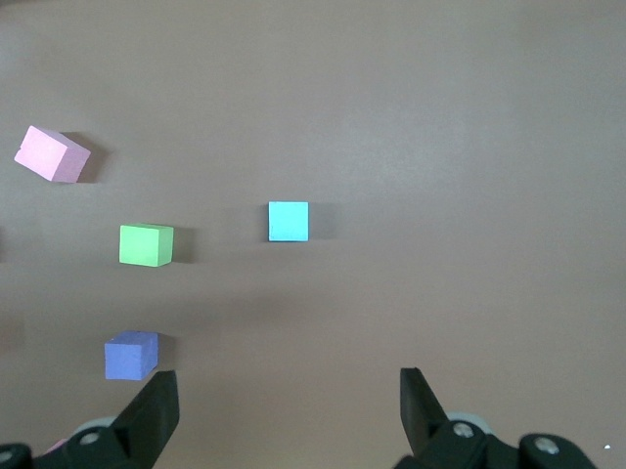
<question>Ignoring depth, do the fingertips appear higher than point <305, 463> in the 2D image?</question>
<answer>yes</answer>
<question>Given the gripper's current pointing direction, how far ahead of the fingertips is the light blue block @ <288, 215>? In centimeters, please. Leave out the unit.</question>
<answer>41.0</answer>
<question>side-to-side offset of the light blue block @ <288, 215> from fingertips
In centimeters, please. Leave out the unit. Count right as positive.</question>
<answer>-2.6</answer>
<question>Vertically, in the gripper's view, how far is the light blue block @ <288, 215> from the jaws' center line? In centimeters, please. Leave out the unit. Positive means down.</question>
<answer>-4.3</answer>
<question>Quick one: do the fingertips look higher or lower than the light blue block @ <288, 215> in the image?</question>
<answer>lower</answer>
